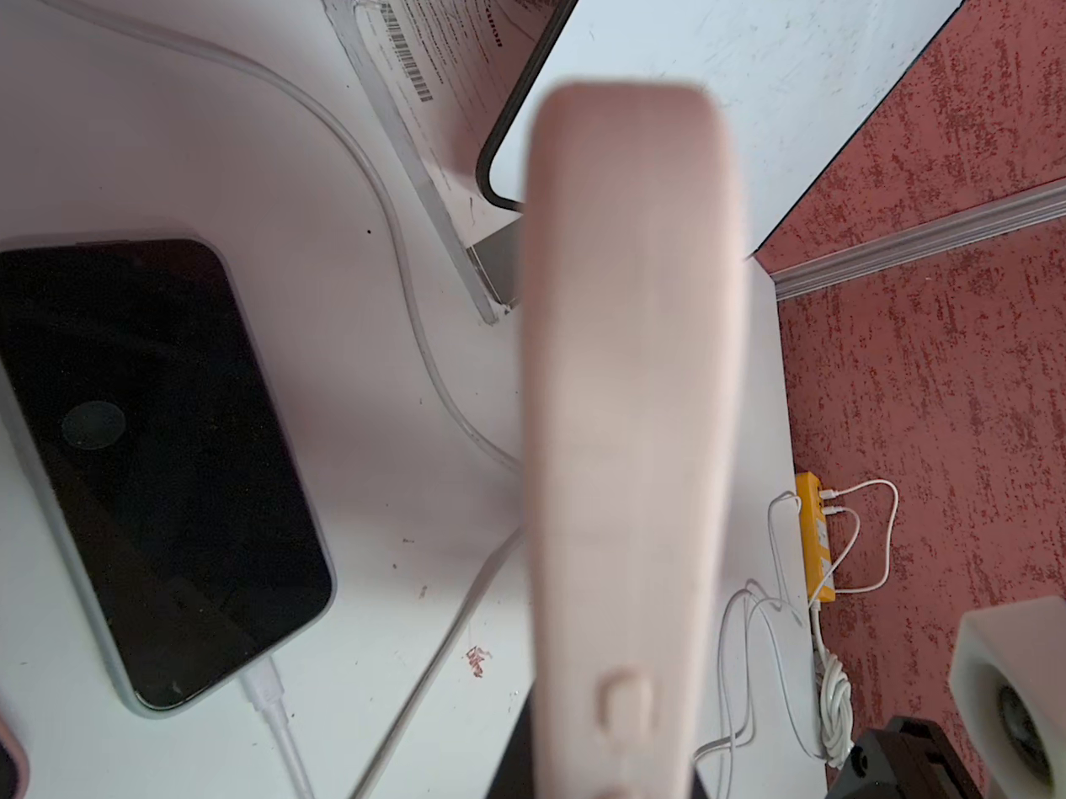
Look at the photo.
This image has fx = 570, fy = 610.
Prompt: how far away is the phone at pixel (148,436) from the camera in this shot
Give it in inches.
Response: About 7.6 inches.

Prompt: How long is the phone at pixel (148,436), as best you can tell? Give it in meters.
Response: About 0.147 meters.

